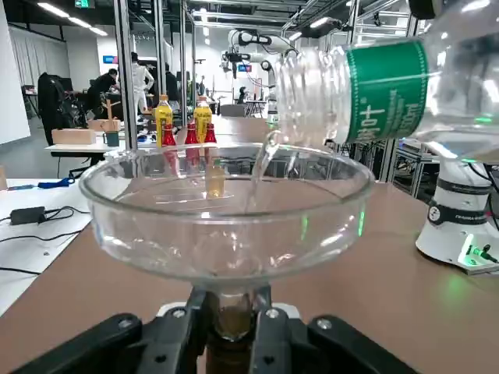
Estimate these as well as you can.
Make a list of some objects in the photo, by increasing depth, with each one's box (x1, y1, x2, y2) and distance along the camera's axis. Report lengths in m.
- black power adapter: [10, 206, 46, 225], 0.909 m
- yellow oil bottle: [194, 97, 212, 143], 1.038 m
- yellow oil bottle: [154, 94, 175, 147], 1.062 m
- red bottle: [185, 122, 198, 144], 1.065 m
- red bottle: [161, 123, 176, 146], 1.082 m
- cardboard box: [51, 129, 96, 144], 1.973 m

